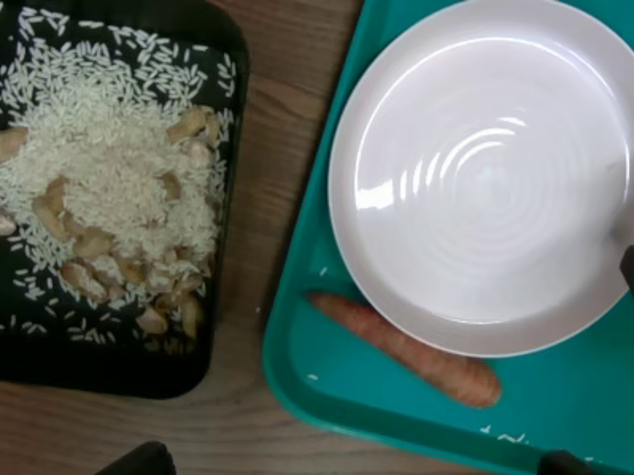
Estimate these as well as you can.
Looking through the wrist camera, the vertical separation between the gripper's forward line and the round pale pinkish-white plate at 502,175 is 0.3 centimetres up.
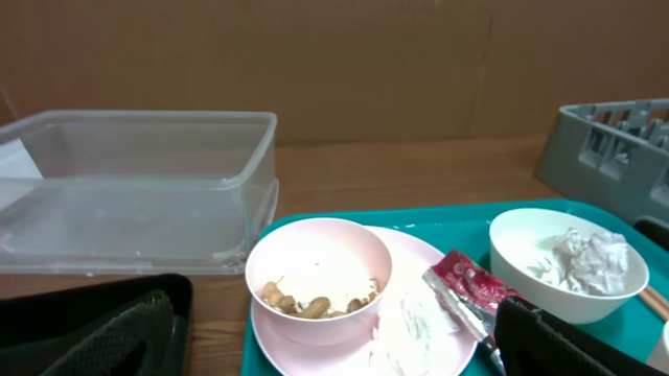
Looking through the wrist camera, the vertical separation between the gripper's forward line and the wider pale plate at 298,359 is 15.3 centimetres down.
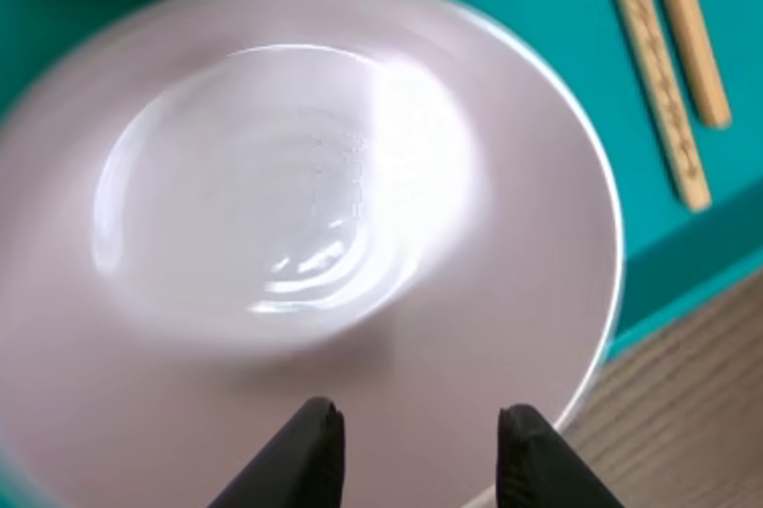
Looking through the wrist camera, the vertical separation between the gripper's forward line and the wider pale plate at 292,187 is 0.8 centimetres up.
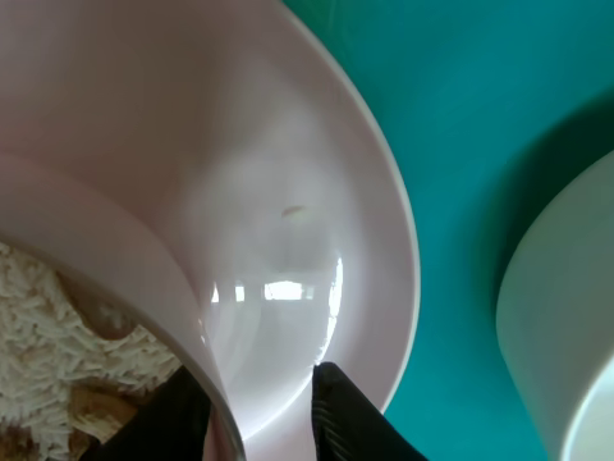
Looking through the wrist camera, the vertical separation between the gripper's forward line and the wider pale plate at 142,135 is 5.1 centimetres up.
